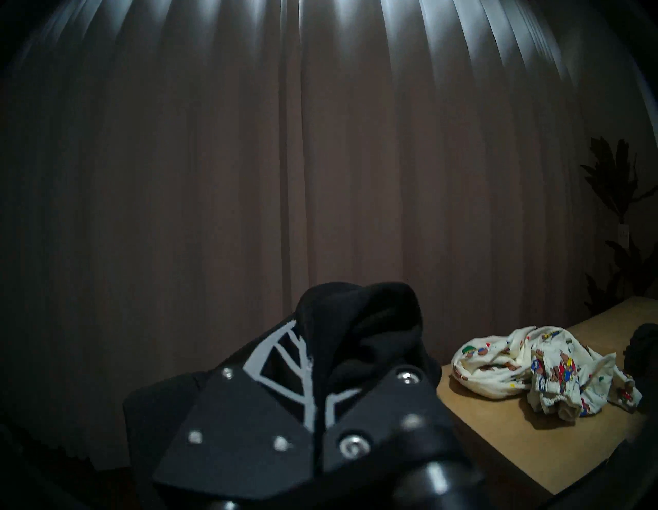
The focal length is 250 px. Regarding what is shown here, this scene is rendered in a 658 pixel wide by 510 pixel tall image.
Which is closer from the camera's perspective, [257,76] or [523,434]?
[523,434]

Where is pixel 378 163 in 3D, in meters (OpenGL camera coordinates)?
(0.218, 0.360, -0.975)

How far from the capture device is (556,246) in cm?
114.0

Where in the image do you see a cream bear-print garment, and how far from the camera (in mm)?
(533, 366), 299 mm

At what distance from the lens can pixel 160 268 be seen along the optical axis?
81.1cm

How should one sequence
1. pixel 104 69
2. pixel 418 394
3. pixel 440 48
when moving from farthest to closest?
1. pixel 440 48
2. pixel 104 69
3. pixel 418 394

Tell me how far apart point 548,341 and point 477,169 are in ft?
3.09

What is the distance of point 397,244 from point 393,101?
594 millimetres

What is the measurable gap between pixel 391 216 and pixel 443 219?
0.25 meters

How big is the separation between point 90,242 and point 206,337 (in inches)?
21.22

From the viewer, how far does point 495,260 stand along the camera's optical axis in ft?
3.55

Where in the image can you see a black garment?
[367, 330]

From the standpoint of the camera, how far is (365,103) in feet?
3.17

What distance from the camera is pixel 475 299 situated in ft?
3.54

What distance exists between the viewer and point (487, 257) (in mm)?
1077

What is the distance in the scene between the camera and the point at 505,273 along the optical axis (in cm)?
108.8

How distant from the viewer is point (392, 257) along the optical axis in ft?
3.24

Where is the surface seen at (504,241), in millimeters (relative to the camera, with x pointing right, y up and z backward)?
(838, 56, -1081)

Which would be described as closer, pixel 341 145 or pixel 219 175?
pixel 219 175
